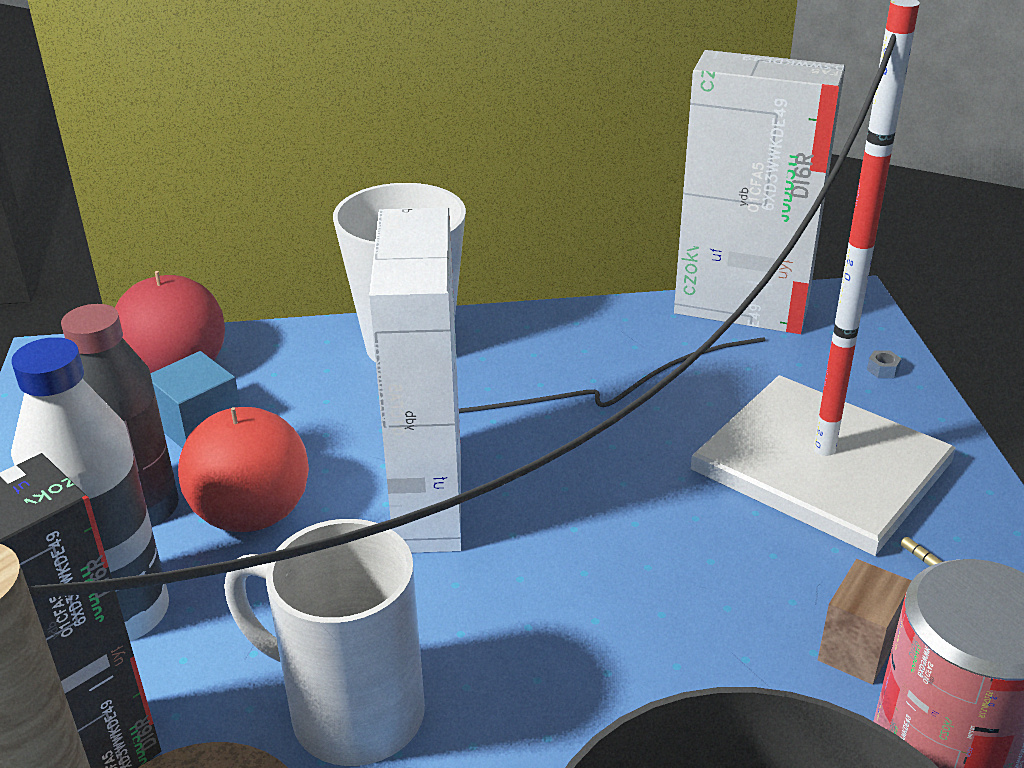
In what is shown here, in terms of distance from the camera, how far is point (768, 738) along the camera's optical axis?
509mm

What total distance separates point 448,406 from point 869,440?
282mm

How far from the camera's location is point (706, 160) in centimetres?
82.4

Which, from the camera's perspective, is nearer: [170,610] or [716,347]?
[170,610]

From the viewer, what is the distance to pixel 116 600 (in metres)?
0.527

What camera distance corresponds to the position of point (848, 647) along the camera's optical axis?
0.614 m

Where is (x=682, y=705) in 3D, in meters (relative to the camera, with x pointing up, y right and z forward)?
(-0.131, 0.070, 0.495)

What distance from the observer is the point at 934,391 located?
0.820 m

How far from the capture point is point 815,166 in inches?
31.55

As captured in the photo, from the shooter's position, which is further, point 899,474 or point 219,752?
point 899,474

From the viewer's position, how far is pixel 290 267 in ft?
3.959

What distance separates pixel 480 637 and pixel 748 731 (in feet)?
0.593

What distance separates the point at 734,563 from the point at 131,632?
33.4 centimetres

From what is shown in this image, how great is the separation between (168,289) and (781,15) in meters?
0.630

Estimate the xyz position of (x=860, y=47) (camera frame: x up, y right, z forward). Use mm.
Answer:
(794, 823, 2859)

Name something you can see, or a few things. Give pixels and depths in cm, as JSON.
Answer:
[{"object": "block", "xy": [192, 394], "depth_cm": 75.7}]

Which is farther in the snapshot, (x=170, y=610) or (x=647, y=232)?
(x=647, y=232)

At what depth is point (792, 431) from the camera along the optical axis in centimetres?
76.3
